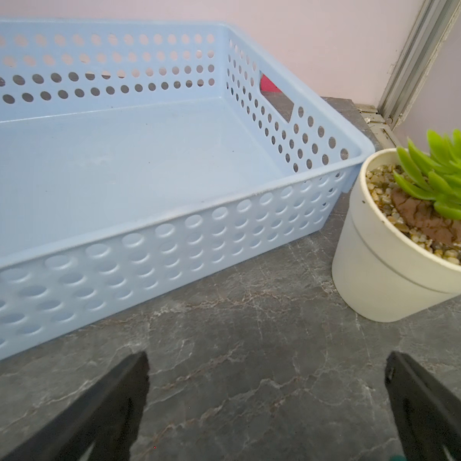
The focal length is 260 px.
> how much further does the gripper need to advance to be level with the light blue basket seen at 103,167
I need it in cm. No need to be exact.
18 cm forward.
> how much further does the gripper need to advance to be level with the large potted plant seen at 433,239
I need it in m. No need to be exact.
Something like 0.06 m.
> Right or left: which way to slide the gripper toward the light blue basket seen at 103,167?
Left.
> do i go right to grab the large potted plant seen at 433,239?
yep
